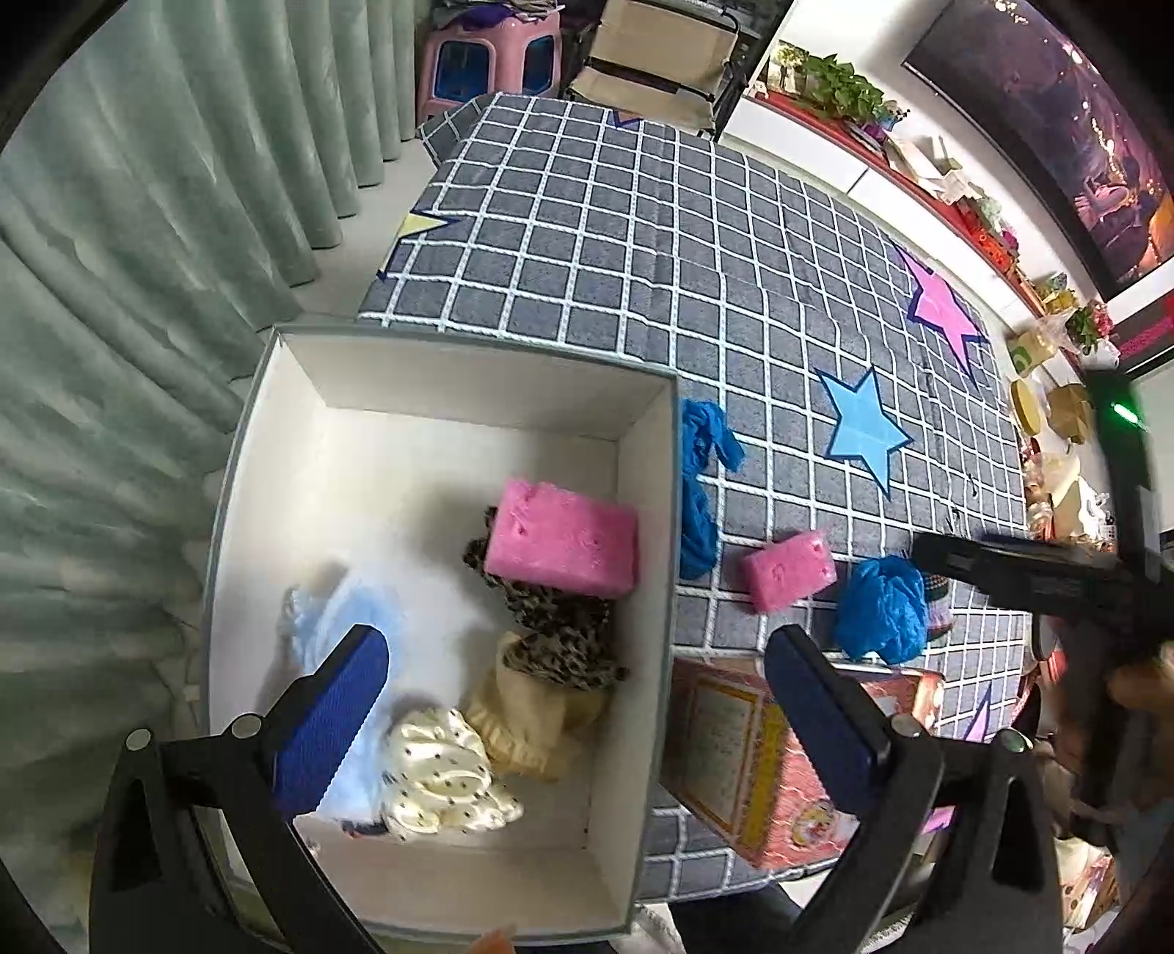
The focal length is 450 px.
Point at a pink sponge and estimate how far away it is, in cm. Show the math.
Position in the image: (562, 540)
Endpoints: (489, 525), (638, 552)
Size in the image = √((638 − 489)² + (552 − 525)²) = 151 px
True size ≈ 7.4 cm
Depth = focal length × true size / size in the image = 450 × 7.4 / 151 = 22.1 cm
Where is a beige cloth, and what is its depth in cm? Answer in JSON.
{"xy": [529, 712], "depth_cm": 21.3}
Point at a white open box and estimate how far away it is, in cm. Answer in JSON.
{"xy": [660, 513], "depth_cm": 20.6}
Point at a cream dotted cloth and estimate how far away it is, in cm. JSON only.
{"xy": [440, 778], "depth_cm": 17.3}
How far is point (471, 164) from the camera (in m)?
0.33
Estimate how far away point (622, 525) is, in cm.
22.5
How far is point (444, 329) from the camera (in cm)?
29.2
